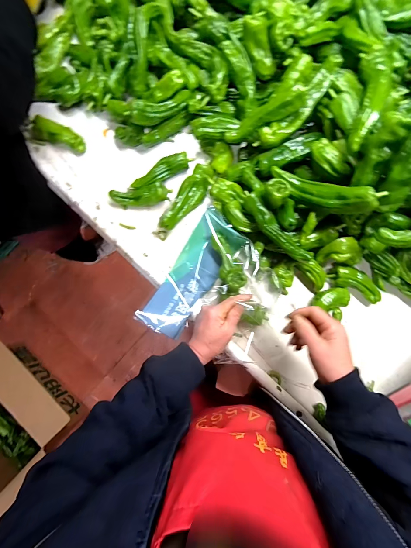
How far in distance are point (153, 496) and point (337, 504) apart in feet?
0.516

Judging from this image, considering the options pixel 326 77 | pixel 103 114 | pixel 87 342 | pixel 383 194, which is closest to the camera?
pixel 383 194

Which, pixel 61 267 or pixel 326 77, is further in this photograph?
pixel 61 267

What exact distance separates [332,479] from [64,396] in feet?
4.418

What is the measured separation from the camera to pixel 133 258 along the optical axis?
0.526 meters

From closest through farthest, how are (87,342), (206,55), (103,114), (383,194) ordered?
(383,194) < (206,55) < (103,114) < (87,342)

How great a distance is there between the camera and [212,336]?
42.3 centimetres

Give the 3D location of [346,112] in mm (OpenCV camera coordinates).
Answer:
(222, -250, 412)

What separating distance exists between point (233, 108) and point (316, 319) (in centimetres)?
45.2

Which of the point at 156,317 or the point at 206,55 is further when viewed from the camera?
the point at 206,55

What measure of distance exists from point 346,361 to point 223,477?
226 mm

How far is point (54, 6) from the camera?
2.061ft

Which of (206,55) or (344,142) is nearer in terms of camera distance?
(344,142)

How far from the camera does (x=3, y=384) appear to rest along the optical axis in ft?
3.309

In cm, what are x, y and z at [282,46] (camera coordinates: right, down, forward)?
(14.2, -40.8, 49.0)

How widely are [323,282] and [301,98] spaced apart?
12.75 inches

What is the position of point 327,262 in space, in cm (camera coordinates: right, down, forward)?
(25.7, -2.1, 53.4)

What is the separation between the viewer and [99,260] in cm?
132.5

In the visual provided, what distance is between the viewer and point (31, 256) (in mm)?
1438

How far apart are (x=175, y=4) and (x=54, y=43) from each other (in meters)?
0.266

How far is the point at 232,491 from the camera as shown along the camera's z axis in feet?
0.667

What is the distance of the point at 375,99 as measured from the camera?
1.289ft

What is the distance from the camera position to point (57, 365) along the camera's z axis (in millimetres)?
1310
